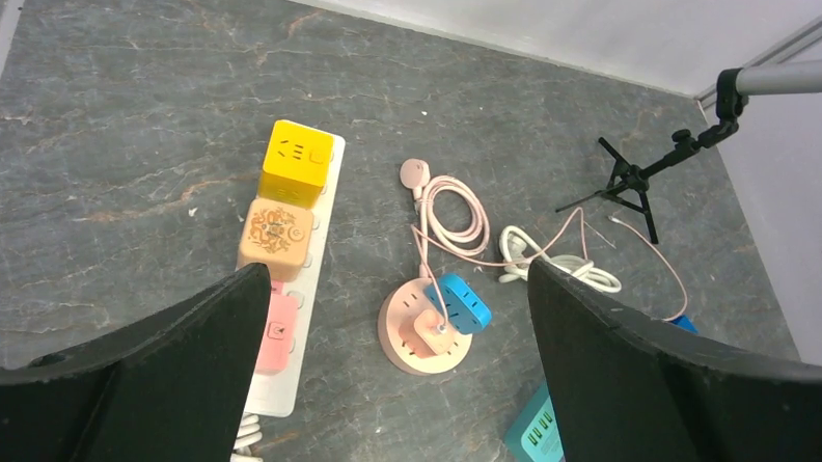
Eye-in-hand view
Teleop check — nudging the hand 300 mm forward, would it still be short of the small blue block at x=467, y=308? No.
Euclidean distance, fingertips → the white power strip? 302 mm.
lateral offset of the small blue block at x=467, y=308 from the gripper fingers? 66 mm right.
